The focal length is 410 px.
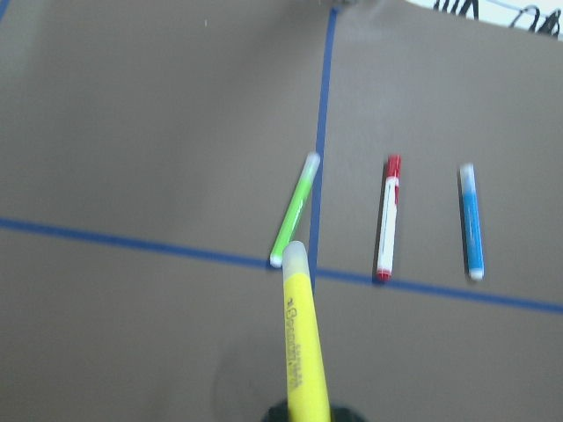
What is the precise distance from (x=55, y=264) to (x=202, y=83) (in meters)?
0.254

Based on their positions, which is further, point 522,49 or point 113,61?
point 522,49

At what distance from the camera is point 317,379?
5.96 inches

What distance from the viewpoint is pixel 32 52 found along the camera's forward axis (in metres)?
0.463

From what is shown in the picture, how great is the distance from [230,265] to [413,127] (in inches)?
11.23

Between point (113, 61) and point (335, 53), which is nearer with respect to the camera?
point (113, 61)

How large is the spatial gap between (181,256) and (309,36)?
32.8 cm

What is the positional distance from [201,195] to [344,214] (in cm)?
15.8

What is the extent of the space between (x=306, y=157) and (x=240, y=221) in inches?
4.30

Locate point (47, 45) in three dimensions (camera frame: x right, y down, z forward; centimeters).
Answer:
(-27.0, -19.3, 46.9)

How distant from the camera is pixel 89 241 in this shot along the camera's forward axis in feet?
1.330

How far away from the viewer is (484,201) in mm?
491

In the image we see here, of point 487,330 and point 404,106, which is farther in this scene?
point 404,106

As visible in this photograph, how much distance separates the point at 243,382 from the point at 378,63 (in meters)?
0.419

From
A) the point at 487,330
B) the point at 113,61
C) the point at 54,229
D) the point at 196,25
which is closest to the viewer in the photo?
the point at 54,229

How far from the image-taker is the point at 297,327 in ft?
0.571

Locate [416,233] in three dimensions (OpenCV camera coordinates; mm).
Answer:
(153, 24, 463)

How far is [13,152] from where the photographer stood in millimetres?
422

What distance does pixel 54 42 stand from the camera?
47.1 cm

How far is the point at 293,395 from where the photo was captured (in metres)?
0.148

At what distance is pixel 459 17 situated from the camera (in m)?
0.582

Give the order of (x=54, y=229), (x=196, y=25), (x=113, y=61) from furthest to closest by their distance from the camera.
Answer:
(x=196, y=25) → (x=113, y=61) → (x=54, y=229)

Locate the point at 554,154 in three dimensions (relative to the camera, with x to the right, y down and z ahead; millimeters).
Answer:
(356, -76, 531)
